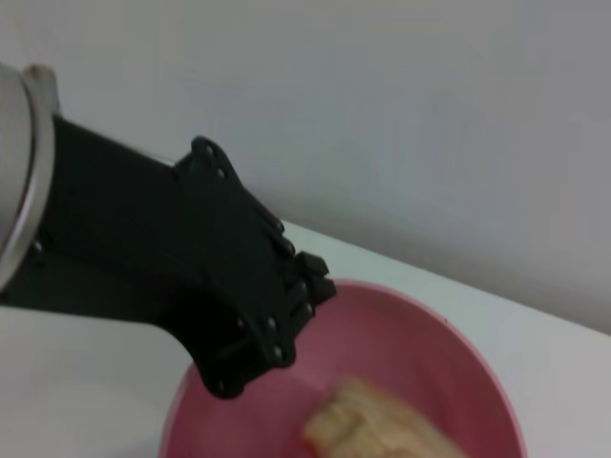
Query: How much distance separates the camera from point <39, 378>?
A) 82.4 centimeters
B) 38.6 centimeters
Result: B) 38.6 centimeters
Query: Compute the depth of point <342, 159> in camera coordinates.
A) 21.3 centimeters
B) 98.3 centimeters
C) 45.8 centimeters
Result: C) 45.8 centimeters
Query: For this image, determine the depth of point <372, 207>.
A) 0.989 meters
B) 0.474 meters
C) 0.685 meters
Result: B) 0.474 meters
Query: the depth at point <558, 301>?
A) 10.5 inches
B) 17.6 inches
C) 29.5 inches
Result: B) 17.6 inches
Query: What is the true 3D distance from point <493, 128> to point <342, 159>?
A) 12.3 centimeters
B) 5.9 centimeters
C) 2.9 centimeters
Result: A) 12.3 centimeters
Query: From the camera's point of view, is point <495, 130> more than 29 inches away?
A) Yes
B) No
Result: B) No
